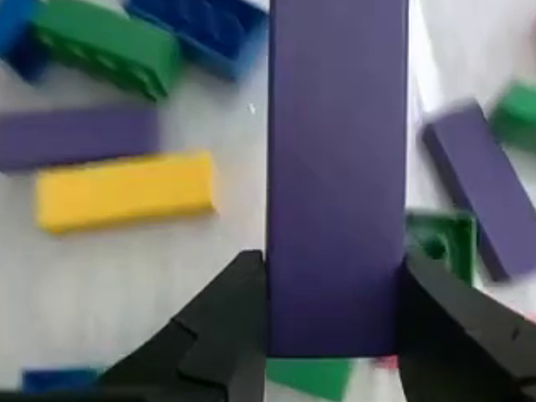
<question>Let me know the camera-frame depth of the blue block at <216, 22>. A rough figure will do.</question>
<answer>251 mm</answer>
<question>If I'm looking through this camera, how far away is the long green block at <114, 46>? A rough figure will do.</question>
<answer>236 mm</answer>
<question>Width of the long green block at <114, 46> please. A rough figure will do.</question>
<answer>30 mm</answer>
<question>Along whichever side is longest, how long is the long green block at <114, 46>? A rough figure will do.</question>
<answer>66 mm</answer>
